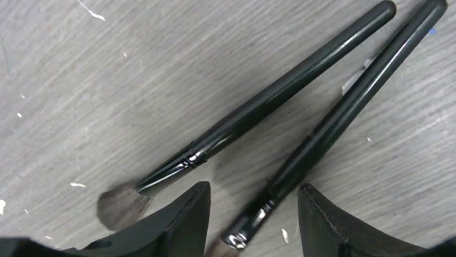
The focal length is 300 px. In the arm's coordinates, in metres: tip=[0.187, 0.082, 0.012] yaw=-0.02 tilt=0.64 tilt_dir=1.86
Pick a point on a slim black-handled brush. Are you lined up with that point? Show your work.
Slim black-handled brush: at (222, 255)
Spot straight below the gripper: (254, 186)
Error right in the picture ≈ -0.019 m
Error up in the picture ≈ -0.041 m
Picture right, in the arm's axes = (cos(yaw), sin(yaw)) = (cos(-0.02), sin(-0.02)) = (1.000, -0.020)
Picture up, in the arm's axes = (-sin(yaw), cos(yaw)) = (0.020, 1.000)
Move = error right * picture right + error up * picture up = -0.019 * (1.000, -0.020) + (-0.041) * (0.020, 1.000) = (-0.020, -0.041) m
Goal = tip + move = (0.187, 0.082) + (-0.020, -0.041) = (0.167, 0.041) m
Distance to move = sqrt((-0.020)^2 + (-0.041)^2) = 0.046 m
Lined up (within 0.02 m)? 0.046 >= 0.02, so no
